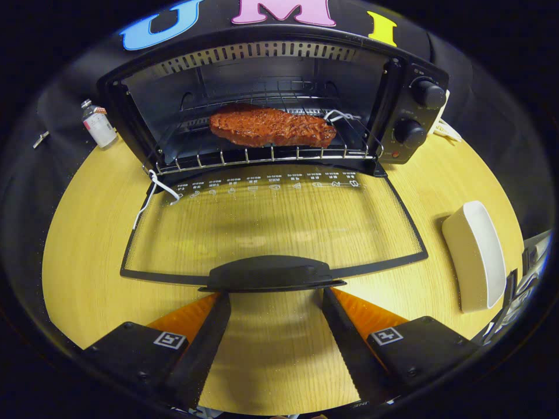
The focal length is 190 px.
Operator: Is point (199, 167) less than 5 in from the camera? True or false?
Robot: False.
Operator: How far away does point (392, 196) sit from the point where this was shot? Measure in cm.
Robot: 20.2 cm.
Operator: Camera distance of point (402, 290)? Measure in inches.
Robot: 5.4 in.
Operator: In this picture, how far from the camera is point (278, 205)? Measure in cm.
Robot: 19.7 cm.
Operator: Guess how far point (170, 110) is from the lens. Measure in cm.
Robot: 17.7 cm.
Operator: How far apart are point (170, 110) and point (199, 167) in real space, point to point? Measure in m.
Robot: 0.102 m.
